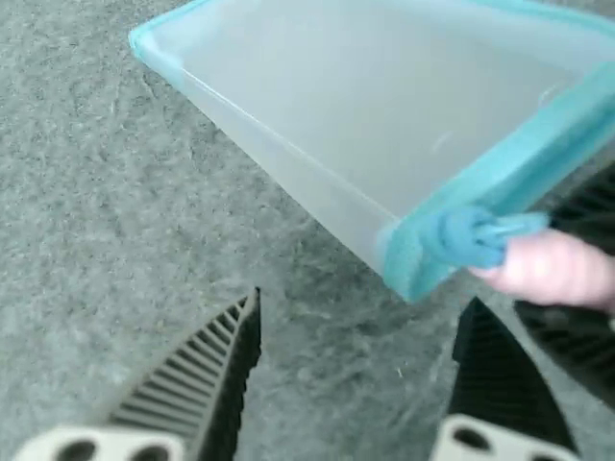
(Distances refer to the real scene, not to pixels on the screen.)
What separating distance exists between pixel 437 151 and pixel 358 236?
2.42 inches

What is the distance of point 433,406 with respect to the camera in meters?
0.174

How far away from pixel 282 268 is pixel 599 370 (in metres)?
0.124

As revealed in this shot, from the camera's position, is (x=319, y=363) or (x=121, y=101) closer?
(x=319, y=363)

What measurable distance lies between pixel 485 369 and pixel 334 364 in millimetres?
97

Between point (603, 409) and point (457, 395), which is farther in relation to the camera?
point (603, 409)

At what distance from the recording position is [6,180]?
236mm

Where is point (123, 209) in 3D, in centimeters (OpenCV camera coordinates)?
(-9.3, -1.4, 21.9)

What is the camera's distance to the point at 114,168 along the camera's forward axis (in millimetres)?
226

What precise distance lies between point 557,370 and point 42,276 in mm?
237

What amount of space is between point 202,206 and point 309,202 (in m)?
0.053

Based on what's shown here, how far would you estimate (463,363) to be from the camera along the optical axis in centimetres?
9.6

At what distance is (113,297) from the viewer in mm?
209

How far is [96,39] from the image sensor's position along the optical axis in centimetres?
25.4

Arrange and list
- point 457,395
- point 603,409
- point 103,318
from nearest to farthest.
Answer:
point 457,395 → point 603,409 → point 103,318

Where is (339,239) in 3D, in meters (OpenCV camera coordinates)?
(0.015, 0.001, 0.196)

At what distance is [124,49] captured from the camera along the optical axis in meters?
0.250

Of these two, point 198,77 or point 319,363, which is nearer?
point 319,363

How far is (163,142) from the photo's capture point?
0.225 m

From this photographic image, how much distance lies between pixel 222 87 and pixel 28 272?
139mm

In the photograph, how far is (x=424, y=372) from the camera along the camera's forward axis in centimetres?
17.7

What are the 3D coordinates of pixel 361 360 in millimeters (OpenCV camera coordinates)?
(23, 52, 182)

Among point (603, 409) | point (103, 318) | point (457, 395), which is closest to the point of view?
point (457, 395)
